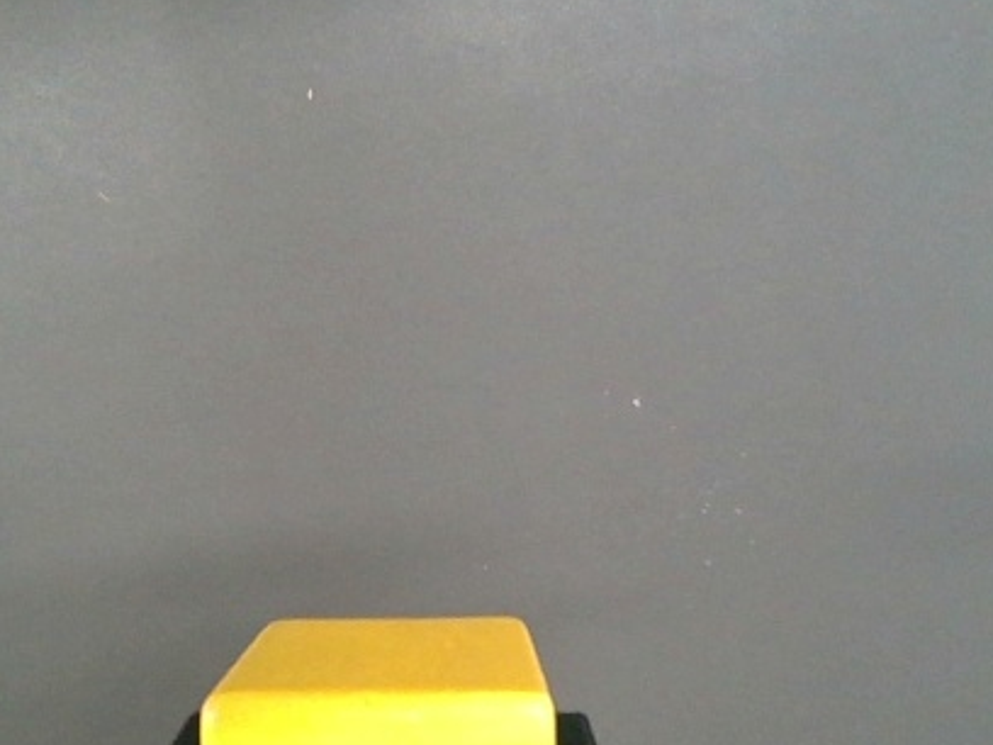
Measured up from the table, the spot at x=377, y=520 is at 0.0 cm.
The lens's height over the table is 50.6 cm.
